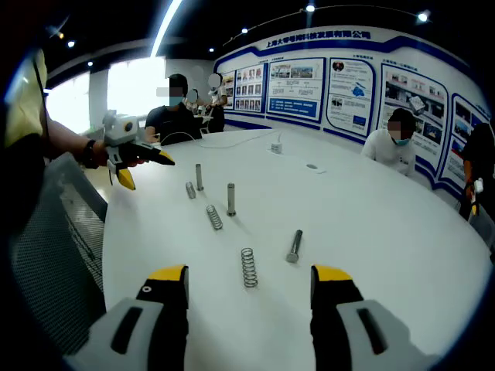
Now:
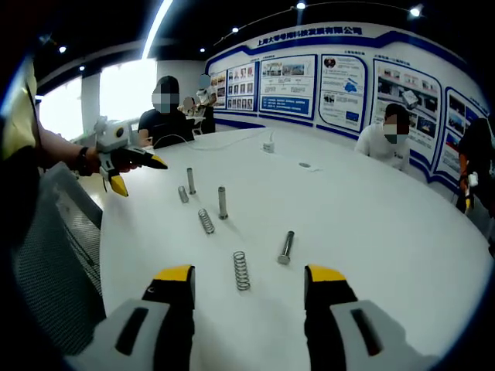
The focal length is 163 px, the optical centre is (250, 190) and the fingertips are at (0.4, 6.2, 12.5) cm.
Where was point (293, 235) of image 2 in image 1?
[301, 234]
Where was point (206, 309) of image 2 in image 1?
[205, 308]
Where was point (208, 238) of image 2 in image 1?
[216, 234]
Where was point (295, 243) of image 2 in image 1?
[303, 242]
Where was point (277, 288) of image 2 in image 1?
[284, 286]
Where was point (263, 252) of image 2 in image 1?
[270, 250]
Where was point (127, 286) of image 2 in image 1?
[128, 282]
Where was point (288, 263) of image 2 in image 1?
[296, 261]
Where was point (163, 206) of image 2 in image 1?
[170, 201]
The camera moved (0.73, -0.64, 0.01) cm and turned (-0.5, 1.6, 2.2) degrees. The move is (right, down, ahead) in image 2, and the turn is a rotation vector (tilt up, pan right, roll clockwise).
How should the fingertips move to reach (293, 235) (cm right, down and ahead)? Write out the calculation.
Match in image 1: (301, 234)
Lens distortion: small
Without the rotation = (301, 234) rotated by (0.5, -1.6, -2.2) degrees = (298, 230)
Shift in x = 298 - 293 = 5 px, too small to triangulate
Depth ~ 24.2 cm
Right of the camera ~ 6.7 cm
Down from the camera ~ 7.0 cm
From the fingertips = (right, down, depth) - fingertips = (6.7, 7.0, 24.2) - (0.4, 6.2, 12.5) = (6.3, 0.8, 11.7) cm
Would closing now pinch that exact spot? no
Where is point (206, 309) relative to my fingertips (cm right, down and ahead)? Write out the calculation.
Match in image 1: (205, 308)
Lens distortion: too large to triangulate
Depth ~ 14.2 cm
Right of the camera ~ -4.9 cm
Down from the camera ~ 13.3 cm
From the fingertips = (right, down, depth) - fingertips = (-4.9, 13.3, 14.2) - (0.4, 6.2, 12.5) = (-5.3, 7.1, 1.7) cm
Would closing now pinch that exact spot? no
